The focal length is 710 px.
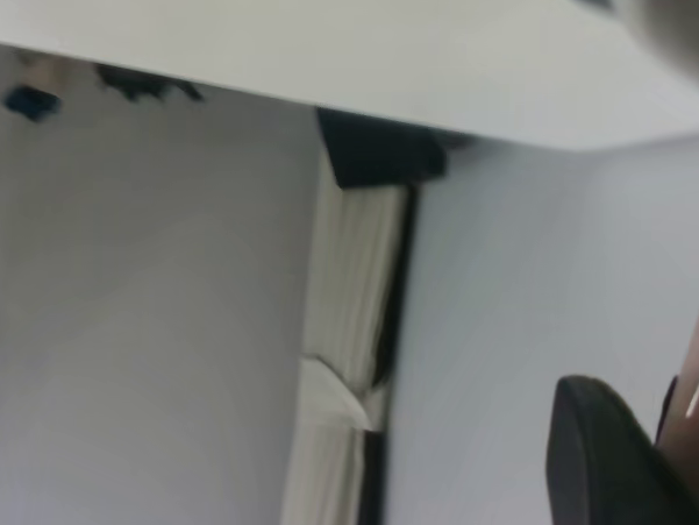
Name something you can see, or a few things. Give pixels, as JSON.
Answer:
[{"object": "pink handle", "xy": [697, 405]}]

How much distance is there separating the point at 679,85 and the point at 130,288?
3.647ft

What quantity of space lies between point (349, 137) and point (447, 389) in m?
0.425

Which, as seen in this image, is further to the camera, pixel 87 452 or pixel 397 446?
pixel 87 452

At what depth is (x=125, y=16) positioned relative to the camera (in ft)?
1.384

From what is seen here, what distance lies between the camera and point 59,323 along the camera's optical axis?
51.45 inches

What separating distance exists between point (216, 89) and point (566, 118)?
38.88 inches

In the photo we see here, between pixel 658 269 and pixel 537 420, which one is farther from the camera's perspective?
pixel 537 420

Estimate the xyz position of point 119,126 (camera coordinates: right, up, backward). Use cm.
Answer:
(-42.8, 25.4, -134.5)

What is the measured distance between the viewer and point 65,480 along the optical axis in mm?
1295

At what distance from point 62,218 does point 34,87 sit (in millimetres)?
241

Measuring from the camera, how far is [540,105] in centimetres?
47.5

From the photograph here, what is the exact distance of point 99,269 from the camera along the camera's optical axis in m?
1.322

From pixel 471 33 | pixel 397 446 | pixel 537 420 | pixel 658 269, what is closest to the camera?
pixel 471 33

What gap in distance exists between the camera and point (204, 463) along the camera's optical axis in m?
1.330

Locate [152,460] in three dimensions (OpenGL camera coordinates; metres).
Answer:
(-0.359, -0.363, -1.316)

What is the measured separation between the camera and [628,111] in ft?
1.508

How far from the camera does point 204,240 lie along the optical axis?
135.2 cm
